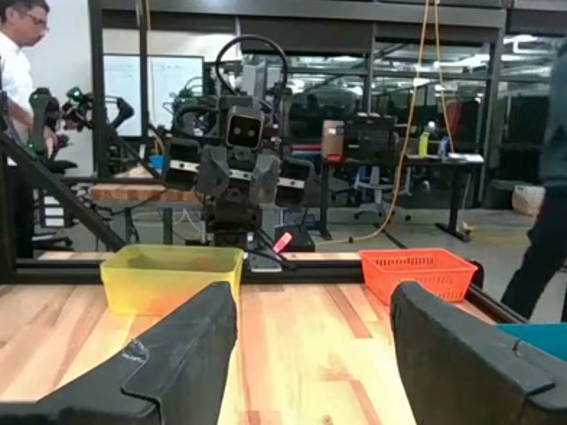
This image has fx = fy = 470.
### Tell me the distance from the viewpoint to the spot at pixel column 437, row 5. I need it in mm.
4254 mm

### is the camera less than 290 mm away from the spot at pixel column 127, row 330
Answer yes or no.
No

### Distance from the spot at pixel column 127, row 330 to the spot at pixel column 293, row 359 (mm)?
214 mm

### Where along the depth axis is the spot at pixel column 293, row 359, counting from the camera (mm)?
525 mm

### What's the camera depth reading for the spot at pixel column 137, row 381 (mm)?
62 mm

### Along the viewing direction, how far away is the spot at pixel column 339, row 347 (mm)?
557 mm

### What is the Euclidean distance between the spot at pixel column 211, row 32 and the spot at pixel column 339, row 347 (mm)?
4076 mm

